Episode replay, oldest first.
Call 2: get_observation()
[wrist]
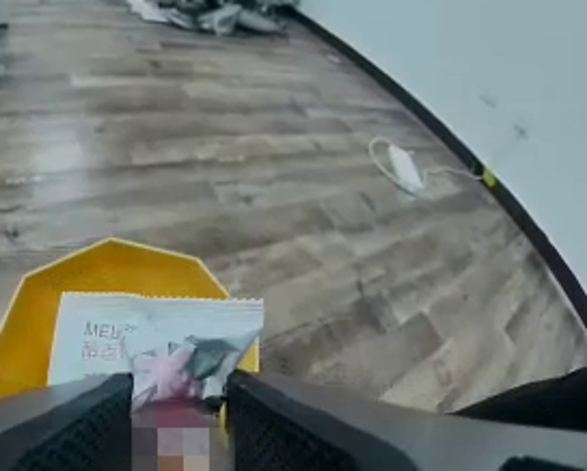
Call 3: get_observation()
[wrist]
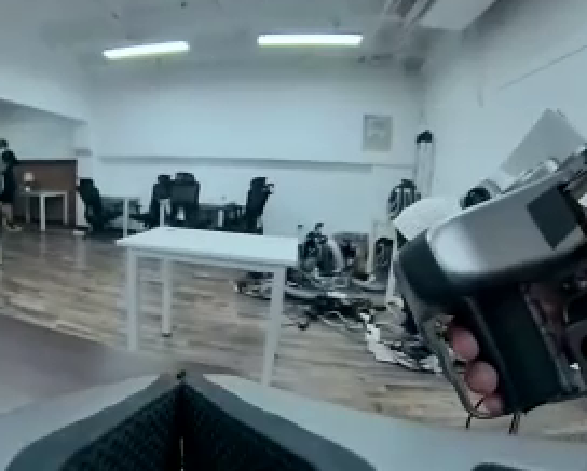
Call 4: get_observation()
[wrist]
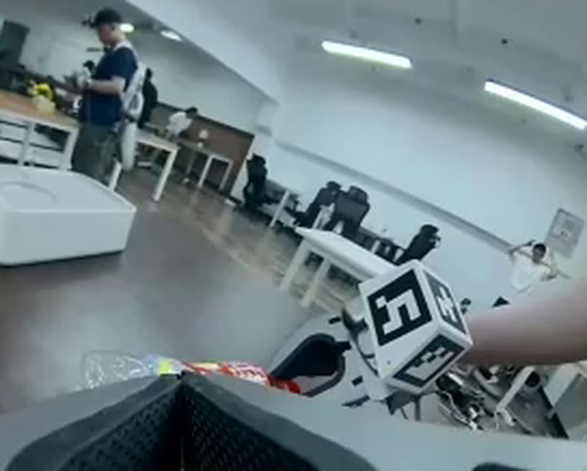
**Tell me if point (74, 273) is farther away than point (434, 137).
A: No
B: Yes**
A: No

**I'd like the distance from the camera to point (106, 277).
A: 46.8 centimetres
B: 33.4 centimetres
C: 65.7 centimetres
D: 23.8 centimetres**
A: 46.8 centimetres

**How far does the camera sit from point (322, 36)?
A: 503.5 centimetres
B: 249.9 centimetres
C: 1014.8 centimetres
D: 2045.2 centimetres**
A: 503.5 centimetres

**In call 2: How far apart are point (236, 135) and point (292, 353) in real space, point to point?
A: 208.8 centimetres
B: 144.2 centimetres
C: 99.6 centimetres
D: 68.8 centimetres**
D: 68.8 centimetres

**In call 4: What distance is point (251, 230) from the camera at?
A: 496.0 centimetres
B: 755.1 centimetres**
A: 496.0 centimetres

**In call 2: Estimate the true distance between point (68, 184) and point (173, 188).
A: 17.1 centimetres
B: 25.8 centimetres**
B: 25.8 centimetres

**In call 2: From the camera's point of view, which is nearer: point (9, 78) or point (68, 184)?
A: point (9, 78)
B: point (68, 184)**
B: point (68, 184)

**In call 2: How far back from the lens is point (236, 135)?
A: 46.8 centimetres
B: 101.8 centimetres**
B: 101.8 centimetres

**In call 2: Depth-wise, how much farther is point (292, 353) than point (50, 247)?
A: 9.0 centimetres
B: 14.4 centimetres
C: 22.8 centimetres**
B: 14.4 centimetres

